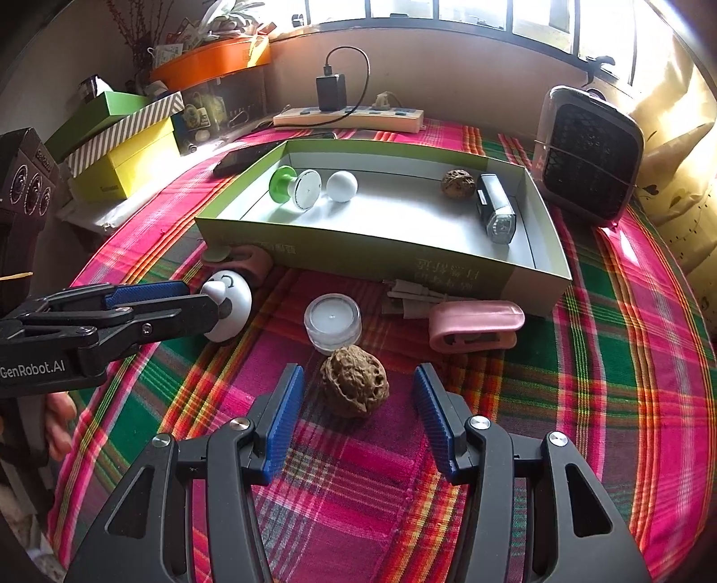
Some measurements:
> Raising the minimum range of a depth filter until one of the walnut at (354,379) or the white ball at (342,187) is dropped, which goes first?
the walnut
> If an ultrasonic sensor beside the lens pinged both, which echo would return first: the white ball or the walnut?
the walnut
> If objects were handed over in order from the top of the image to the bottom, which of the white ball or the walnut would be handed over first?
the white ball
